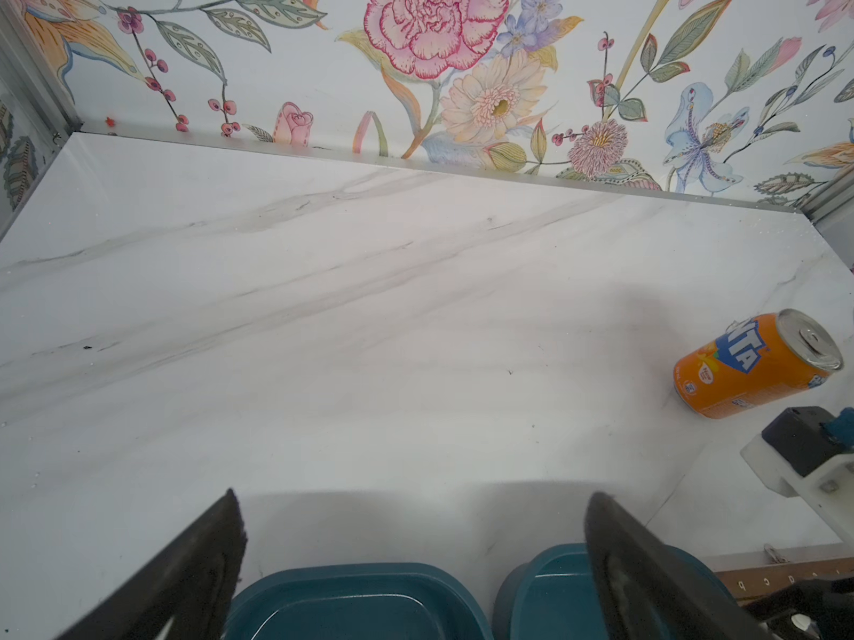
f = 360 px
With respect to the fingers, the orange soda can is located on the right.
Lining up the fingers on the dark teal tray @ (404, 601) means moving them 0.006 metres left and 0.198 metres down.
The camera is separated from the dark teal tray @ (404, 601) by 0.254 metres.
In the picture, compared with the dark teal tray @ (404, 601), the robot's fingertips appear higher.
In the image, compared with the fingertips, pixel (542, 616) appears lower.
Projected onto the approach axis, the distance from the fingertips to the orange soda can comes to 0.187 metres.
